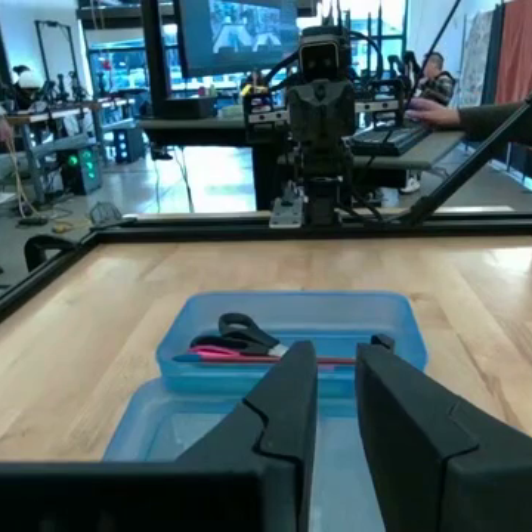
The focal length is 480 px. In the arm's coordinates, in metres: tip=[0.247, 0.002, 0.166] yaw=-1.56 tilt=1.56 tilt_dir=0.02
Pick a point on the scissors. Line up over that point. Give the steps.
Scissors: at (244, 333)
Where the gripper would land: below the picture
Offset right in the picture ≈ -0.057 m
Offset up in the picture ≈ 0.317 m
Picture right, in the arm's axes = (cos(yaw), sin(yaw)) = (cos(-1.56), sin(-1.56)) = (0.011, -1.000)
Picture up, in the arm's axes = (-sin(yaw), cos(yaw)) = (1.000, 0.011)
Move = offset right × picture right + offset up × picture up = -0.057 × (0.011, -1.000) + 0.317 × (1.000, 0.011) = (0.316, 0.060) m
New position = tip + move = (0.247, 0.002) + (0.316, 0.060) = (0.563, 0.062) m
Length of the move = √(0.316² + 0.060²) = 0.322 m
Lined up already (within 0.02 m)? 0.322 ≥ 0.02, so no
